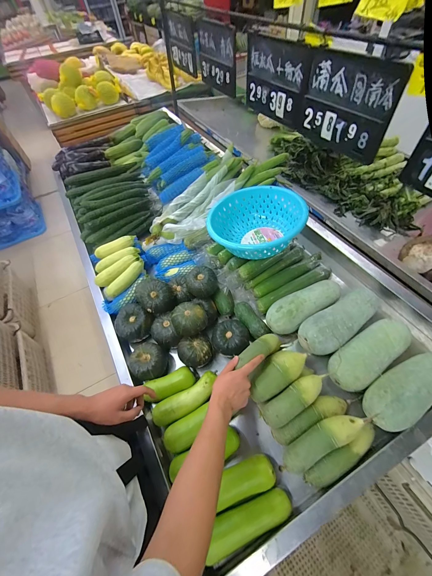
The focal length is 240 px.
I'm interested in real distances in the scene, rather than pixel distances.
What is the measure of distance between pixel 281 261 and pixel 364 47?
571 mm

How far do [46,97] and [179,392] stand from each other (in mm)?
2492

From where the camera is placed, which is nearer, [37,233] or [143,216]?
[143,216]

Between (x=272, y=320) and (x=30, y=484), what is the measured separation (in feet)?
1.928

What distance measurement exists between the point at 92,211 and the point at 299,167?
3.273ft

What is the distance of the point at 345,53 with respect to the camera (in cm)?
61.1

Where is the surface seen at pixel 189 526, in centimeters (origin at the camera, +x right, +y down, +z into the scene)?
(-3.7, 32.9, 32.9)

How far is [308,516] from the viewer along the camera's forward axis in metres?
0.486

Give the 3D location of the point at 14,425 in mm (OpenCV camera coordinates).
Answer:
(-274, 187, 326)

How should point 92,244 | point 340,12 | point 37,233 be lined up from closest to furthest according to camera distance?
point 340,12, point 92,244, point 37,233

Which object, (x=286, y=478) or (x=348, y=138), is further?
(x=286, y=478)

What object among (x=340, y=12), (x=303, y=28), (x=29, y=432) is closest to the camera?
(x=29, y=432)

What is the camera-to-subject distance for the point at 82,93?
75.34 inches

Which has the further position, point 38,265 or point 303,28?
point 38,265

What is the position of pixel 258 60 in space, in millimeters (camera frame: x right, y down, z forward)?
(152, -811, 855)

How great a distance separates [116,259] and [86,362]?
1.093 meters

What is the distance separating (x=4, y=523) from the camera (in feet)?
0.706

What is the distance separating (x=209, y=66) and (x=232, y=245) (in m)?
1.002

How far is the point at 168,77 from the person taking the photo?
7.009ft

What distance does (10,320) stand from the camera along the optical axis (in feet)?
4.771

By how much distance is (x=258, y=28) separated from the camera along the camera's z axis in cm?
79.3

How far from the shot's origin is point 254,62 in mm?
875

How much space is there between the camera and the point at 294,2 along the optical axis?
0.660m
